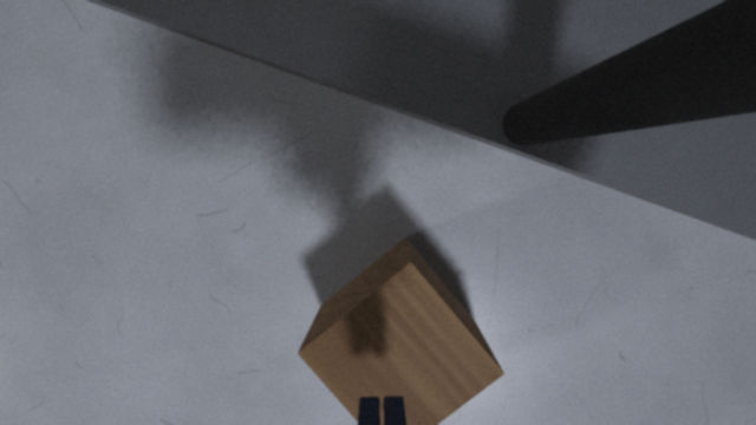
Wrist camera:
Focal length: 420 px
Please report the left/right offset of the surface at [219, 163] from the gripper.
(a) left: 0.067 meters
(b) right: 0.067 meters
a
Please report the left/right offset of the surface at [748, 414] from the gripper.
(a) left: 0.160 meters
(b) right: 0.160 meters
b
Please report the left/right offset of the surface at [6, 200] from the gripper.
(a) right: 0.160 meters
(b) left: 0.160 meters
b
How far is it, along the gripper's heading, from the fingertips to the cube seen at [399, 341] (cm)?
2.7 centimeters.
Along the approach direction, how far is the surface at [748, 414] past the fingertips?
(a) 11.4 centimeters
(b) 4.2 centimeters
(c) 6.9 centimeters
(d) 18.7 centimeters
c
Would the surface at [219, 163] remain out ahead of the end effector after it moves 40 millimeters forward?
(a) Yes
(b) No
a
